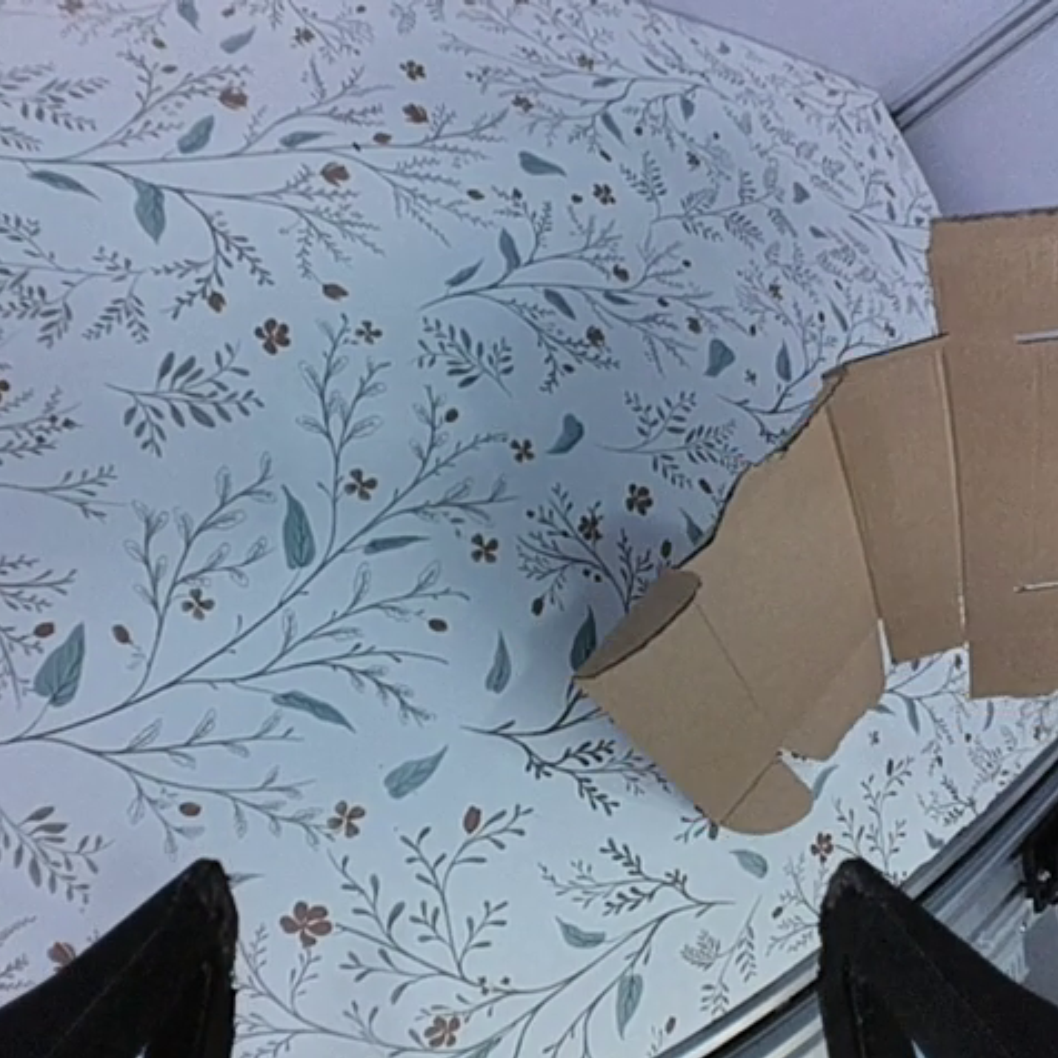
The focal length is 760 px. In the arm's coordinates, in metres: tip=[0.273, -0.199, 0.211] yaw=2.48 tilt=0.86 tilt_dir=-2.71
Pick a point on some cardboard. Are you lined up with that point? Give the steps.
Cardboard: pixel (985, 478)
Going straight down, the gripper lands at: (275, 799)
Gap right in the image ≈ 0.252 m
Gap up in the image ≈ 0.127 m
Image right, in the arm's axes = (cos(yaw), sin(yaw)) = (cos(2.48), sin(2.48)) = (-0.789, 0.614)
Image up, in the arm's axes = (-sin(yaw), cos(yaw)) = (-0.614, -0.789)
Move = gap right × image right + gap up × image up = 0.252 × (-0.789, 0.614) + 0.127 × (-0.614, -0.789) = (-0.277, 0.055) m
Target = tip + move = (0.273, -0.199) + (-0.277, 0.055) = (-0.004, -0.144) m
Length of the move = √((-0.277)² + 0.055²) = 0.282 m
Lined up (within 0.02 m)? 0.282 ≥ 0.02, so no
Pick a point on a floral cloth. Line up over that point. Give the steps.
Floral cloth: pixel (294, 361)
Going straight down, the gripper lands at: (275, 799)
Gap right in the image ≈ -0.007 m (measured in the arm's xy plane; from this camera angle, the point appears right of the landing spot)
Gap up in the image ≈ 0.188 m
Image right, in the arm's axes = (cos(yaw), sin(yaw)) = (cos(2.48), sin(2.48)) = (-0.789, 0.614)
Image up, in the arm's axes = (-sin(yaw), cos(yaw)) = (-0.614, -0.789)
Move = gap right × image right + gap up × image up = -0.007 × (-0.789, 0.614) + 0.188 × (-0.614, -0.789) = (-0.110, -0.153) m
Target = tip + move = (0.273, -0.199) + (-0.110, -0.153) = (0.163, -0.352) m
Length of the move = √((-0.110)² + (-0.153)²) = 0.188 m
Lined up already (within 0.02 m)? 0.188 ≥ 0.02, so no
